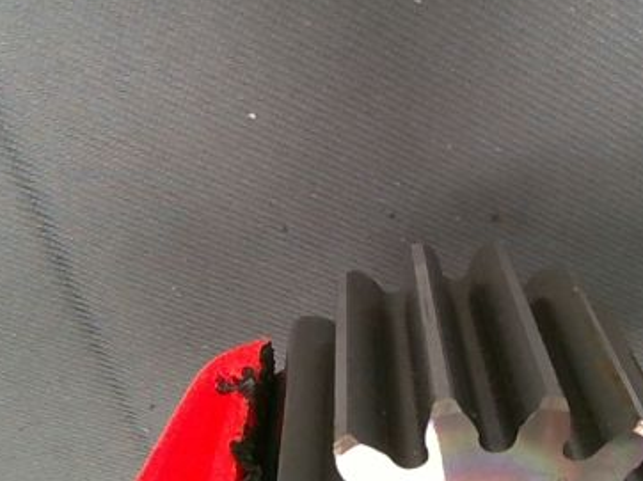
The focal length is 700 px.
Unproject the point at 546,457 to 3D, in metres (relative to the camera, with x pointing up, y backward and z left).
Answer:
(-0.021, -0.067, -0.022)

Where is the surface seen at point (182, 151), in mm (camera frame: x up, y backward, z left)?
(14, -110, 21)

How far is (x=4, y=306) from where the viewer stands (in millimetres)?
126

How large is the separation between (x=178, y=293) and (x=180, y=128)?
31 mm

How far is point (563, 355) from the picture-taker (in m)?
0.08

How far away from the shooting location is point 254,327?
0.420 feet

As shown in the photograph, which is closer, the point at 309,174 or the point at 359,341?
the point at 359,341

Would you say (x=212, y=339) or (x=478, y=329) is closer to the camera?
(x=478, y=329)

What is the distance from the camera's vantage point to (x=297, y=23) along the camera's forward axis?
0.325 feet

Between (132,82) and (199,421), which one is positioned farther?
(132,82)

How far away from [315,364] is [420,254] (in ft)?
0.06

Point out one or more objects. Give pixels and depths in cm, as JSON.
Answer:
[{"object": "larger gear", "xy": [484, 457], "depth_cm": 6.7}]

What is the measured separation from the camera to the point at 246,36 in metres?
0.10

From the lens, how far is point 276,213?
11.5 cm

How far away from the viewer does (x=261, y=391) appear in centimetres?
8.3

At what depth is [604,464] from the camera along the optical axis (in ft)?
0.22

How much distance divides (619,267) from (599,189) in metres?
0.02

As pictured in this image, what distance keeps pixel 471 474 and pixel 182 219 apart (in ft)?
0.22
